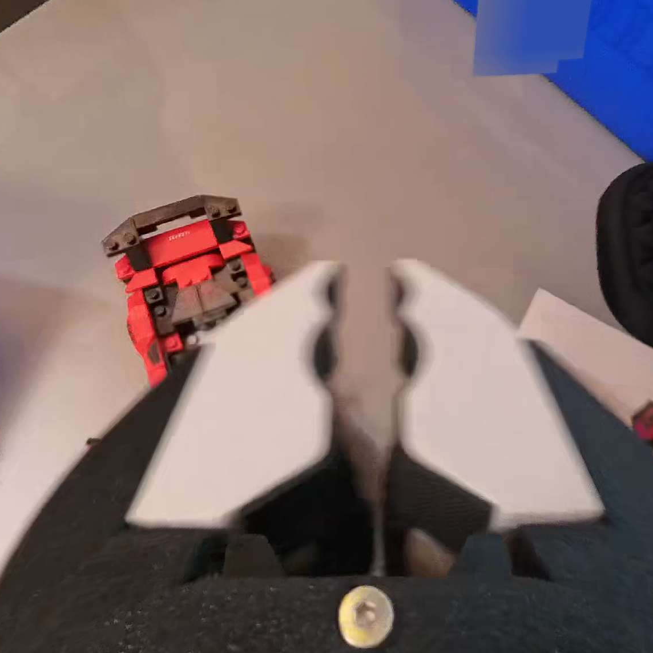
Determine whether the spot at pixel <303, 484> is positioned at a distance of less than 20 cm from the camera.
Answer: Yes.
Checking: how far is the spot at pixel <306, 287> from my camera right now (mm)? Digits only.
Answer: 113
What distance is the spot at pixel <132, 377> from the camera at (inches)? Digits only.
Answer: 9.6
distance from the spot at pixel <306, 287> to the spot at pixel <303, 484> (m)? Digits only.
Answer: 0.054
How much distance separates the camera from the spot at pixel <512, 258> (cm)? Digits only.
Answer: 25.7
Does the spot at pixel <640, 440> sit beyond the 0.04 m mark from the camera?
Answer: Yes.
